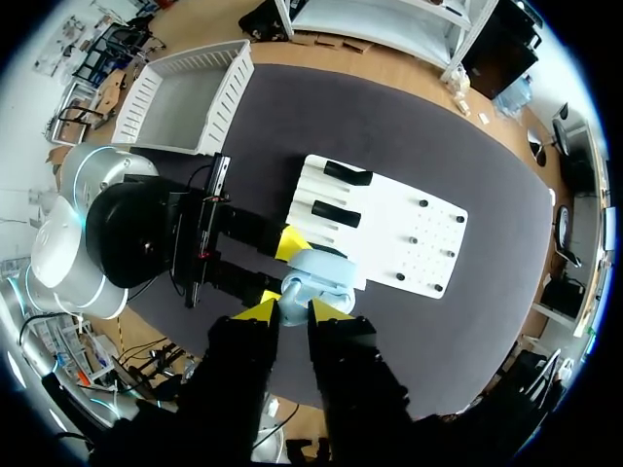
- Tell me if the white slatted box near (180, 102) is nearer to the camera than 800 mm.
- yes
- What depth does the camera see pixel (392, 355) at (mm)?
- That's 303 mm.
- Depth comparison between pixel (167, 248) and pixel (387, 141): which is farther?
- The farther one is pixel (387, 141).
